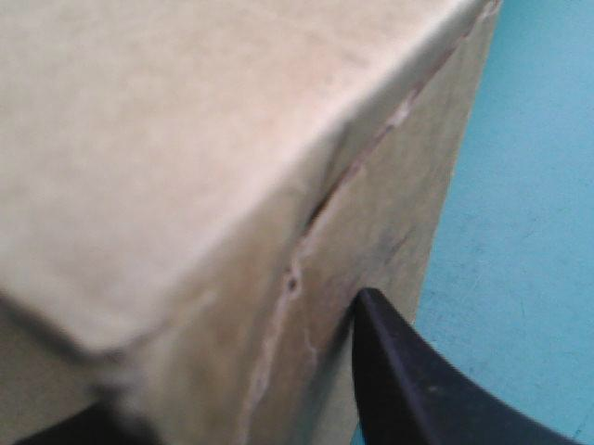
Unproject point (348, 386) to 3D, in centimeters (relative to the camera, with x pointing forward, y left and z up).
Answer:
(15.9, -1.8, -6.4)

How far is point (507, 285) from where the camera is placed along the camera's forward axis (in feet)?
0.779

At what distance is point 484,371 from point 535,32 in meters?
0.243

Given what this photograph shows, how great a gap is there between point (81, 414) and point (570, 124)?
30.6cm

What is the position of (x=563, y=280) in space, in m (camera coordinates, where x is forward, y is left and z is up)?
(0.235, -0.136, -0.040)

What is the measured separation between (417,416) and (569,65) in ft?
1.044

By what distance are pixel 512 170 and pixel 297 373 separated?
0.224 m

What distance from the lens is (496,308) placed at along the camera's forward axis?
0.761ft

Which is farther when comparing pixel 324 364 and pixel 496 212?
pixel 496 212

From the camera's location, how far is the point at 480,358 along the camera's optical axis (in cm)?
22.1

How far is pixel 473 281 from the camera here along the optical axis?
0.240m

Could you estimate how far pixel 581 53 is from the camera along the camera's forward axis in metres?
0.314

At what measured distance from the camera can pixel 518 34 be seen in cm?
33.0

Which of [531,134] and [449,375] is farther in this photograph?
[531,134]

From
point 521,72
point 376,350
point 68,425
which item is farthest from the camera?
point 521,72

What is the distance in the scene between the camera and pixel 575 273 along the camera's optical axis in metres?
0.236

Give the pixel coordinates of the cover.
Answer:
[209,139]

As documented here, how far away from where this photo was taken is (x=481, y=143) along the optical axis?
0.285 metres
